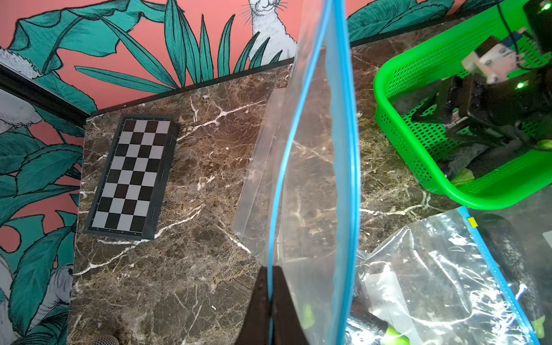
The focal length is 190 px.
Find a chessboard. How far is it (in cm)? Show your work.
Location: (123, 214)
Edge pixels: (118, 236), (146, 115)
Span in the image = √((146 - 118)² + (236 - 115)²) = 124 px
Actual span ≈ 24.4 cm
Distance = focal length × actual span / span in the image = 190 × 24.4 / 124 = 37.4 cm
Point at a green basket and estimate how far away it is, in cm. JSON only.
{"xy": [432, 61], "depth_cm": 36.1}
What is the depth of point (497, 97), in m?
0.252
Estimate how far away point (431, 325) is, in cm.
30.8
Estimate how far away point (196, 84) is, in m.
0.496
